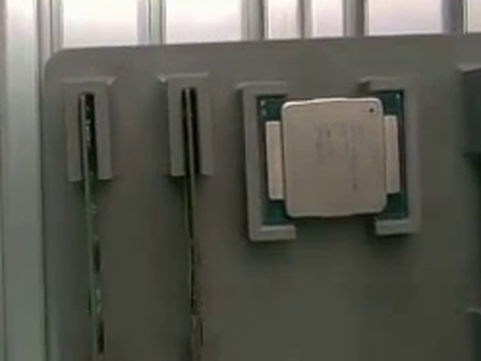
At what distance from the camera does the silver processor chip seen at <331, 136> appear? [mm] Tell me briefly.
278mm.
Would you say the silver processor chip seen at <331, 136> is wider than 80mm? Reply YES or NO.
NO
